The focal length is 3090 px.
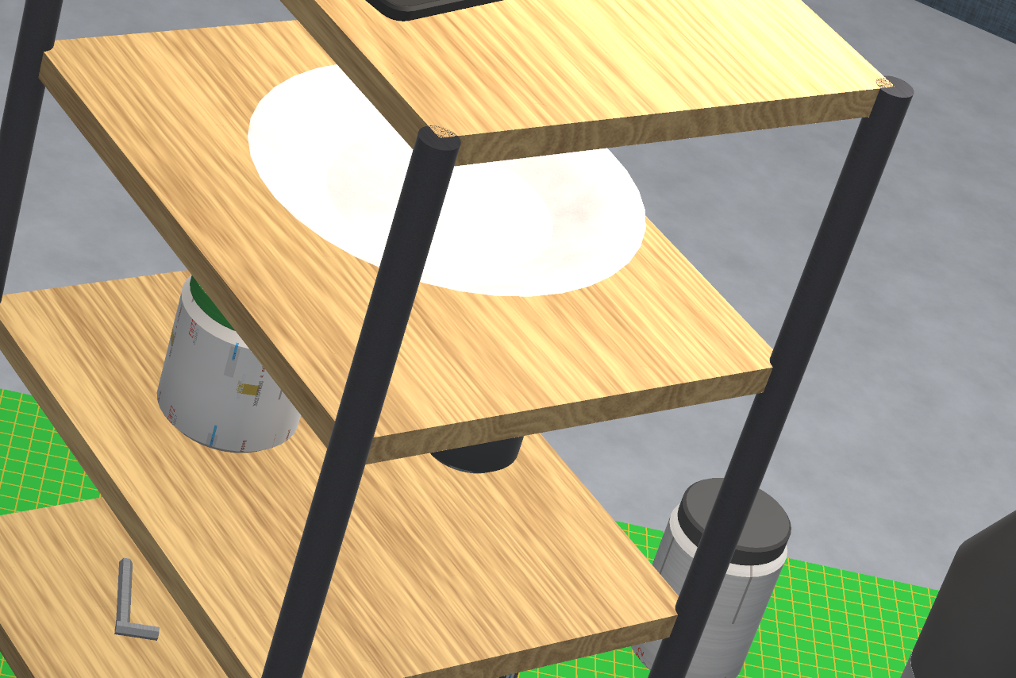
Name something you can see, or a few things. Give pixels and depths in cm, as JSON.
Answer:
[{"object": "plate", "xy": [484, 207], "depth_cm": 169.2}]

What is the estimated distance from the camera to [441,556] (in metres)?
1.73

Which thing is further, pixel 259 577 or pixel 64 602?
pixel 64 602

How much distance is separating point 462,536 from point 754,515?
0.923ft

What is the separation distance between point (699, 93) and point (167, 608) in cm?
58.6

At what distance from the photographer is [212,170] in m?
1.66

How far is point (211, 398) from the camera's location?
1.73 metres

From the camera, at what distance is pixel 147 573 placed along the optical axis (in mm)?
1930

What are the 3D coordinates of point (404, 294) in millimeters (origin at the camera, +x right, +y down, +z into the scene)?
(-48, -21, 1436)

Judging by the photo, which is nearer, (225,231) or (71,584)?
(225,231)

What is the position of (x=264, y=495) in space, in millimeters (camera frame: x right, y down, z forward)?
(-136, 88, 1734)

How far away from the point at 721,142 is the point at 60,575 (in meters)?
2.12

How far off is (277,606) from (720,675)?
431mm

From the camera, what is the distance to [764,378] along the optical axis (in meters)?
1.65

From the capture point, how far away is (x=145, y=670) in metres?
1.86

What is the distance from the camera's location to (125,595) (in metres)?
1.90

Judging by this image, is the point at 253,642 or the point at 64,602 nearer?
the point at 253,642

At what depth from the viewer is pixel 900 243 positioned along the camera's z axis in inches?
150.65
